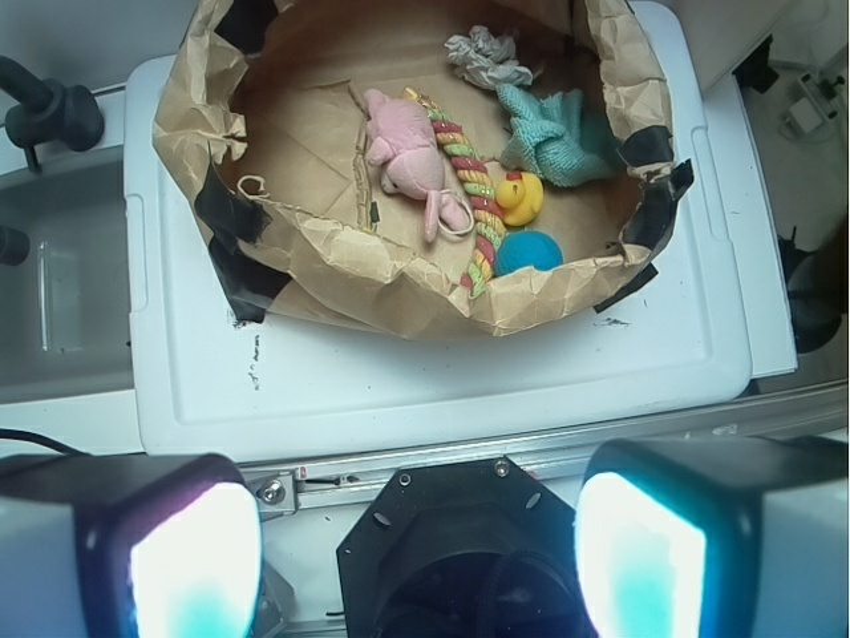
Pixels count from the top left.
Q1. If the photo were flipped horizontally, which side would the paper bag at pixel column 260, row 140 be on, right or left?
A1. right

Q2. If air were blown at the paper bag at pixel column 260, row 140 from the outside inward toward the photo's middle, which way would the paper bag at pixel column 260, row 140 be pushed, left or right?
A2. right

